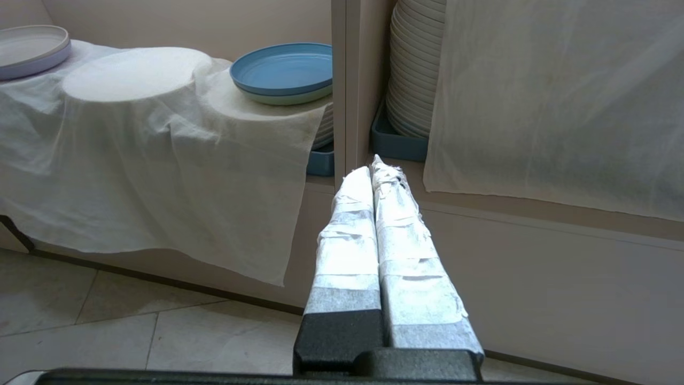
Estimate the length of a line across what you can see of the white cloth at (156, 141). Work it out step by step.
Actual size ≈ 38.9 cm
Edges: (138, 249), (172, 48)
Size in pixels = √((172 - 138)² + (249 - 48)²) = 204 px
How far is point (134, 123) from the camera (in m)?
0.52
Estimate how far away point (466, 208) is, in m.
0.46
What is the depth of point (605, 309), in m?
0.51
